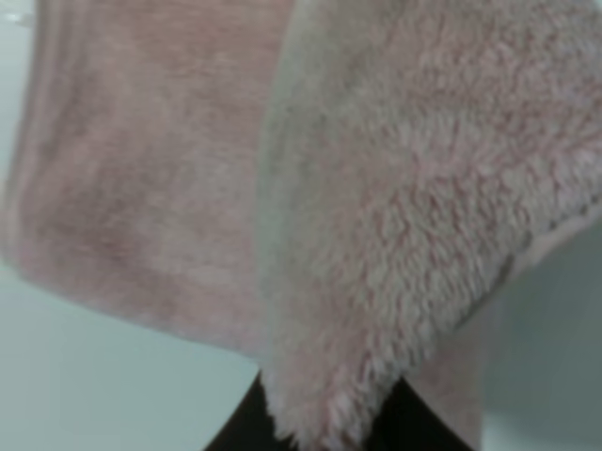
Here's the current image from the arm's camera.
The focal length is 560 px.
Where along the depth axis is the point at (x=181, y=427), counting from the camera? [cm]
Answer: ~27.2 cm
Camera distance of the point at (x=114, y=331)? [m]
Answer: ~0.263 m
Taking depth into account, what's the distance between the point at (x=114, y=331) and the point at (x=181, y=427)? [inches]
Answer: ~2.2 in
